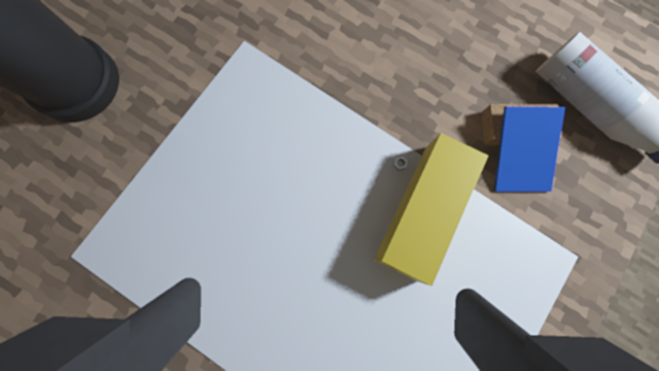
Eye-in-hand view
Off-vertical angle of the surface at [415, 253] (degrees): 90
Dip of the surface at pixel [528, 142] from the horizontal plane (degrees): 23
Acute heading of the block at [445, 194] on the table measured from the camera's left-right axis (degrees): 63
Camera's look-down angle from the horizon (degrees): 79
